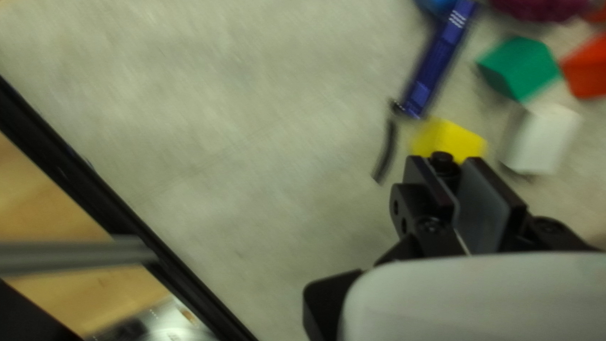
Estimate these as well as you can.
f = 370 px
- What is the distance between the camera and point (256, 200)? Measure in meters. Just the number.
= 0.335
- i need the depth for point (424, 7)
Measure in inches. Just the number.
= 10.5
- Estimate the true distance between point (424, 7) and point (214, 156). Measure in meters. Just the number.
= 0.196
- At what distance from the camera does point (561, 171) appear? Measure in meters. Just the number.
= 0.354
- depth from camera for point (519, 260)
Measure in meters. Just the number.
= 0.082
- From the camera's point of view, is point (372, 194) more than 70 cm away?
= Nope.
